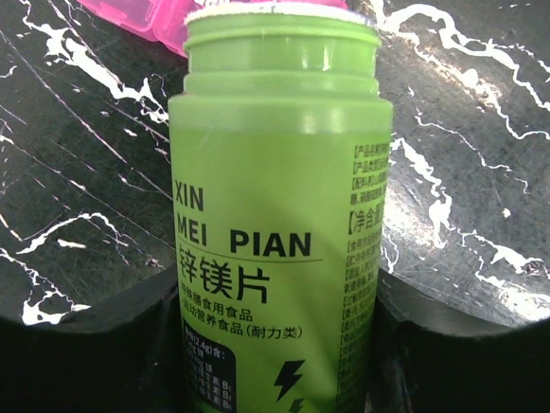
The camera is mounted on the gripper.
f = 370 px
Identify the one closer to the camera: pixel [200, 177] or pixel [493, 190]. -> That would be pixel [200, 177].
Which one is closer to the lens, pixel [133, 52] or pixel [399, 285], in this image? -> Pixel [399, 285].
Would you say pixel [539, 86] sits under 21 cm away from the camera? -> Yes
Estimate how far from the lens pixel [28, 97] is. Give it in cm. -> Roughly 14 cm from the viewpoint.
